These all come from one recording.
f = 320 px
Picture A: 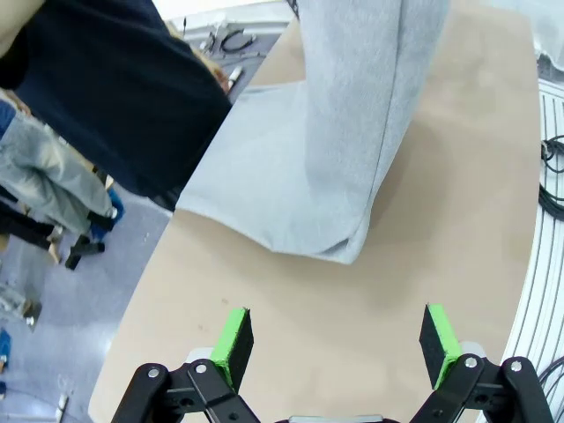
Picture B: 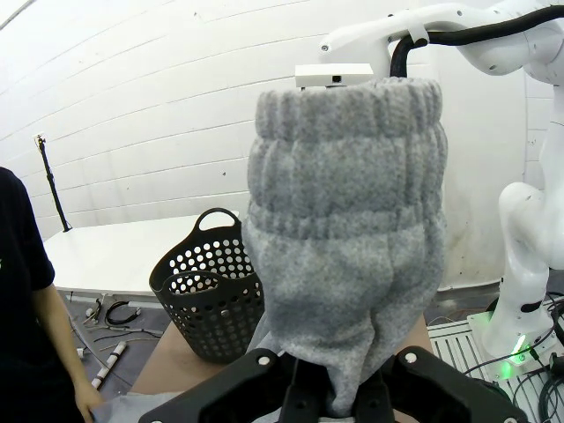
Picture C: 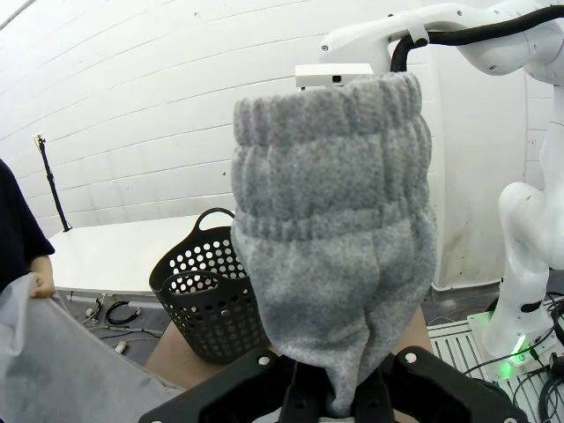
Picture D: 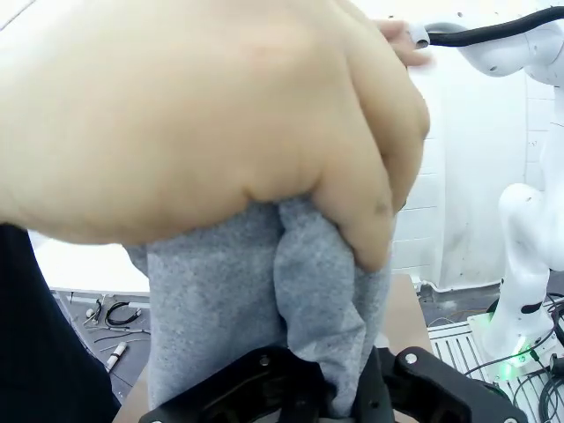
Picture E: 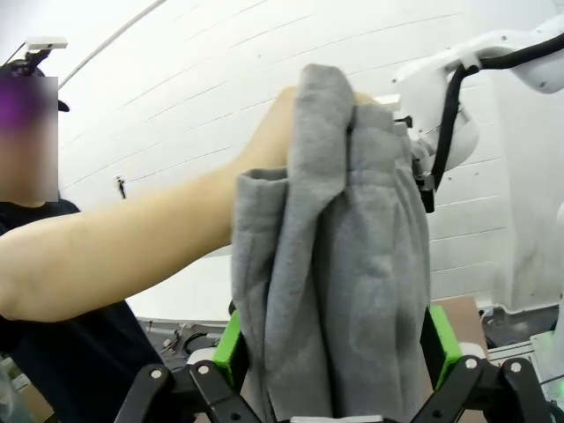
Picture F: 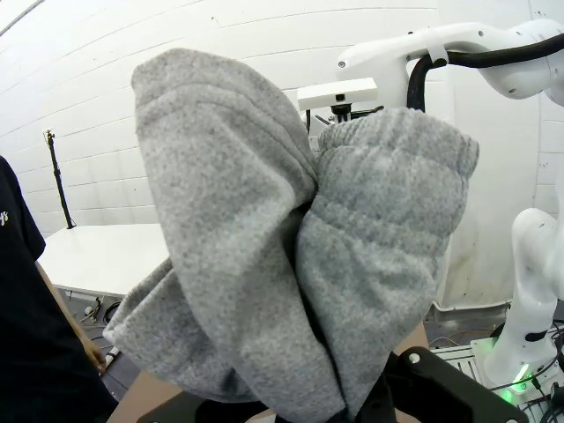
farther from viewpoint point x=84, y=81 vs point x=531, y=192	point x=84, y=81
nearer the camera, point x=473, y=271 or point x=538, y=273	point x=538, y=273
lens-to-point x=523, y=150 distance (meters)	1.34
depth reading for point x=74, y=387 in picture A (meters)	1.54
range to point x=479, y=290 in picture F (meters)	1.66
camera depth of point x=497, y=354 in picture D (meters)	0.56
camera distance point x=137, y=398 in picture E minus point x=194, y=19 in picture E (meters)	-1.61
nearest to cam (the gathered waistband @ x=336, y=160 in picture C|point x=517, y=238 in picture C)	gathered waistband @ x=336, y=160 in picture C
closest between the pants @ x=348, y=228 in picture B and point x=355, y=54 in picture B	pants @ x=348, y=228 in picture B
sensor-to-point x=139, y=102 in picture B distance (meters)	1.65
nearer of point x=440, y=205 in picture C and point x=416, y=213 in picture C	point x=416, y=213 in picture C
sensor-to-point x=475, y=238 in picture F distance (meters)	1.57
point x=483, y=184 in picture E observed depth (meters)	1.42
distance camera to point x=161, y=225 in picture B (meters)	1.37
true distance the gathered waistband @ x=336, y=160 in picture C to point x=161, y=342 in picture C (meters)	0.71
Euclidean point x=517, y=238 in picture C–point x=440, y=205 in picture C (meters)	1.17
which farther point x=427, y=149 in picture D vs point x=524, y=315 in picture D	point x=427, y=149 in picture D
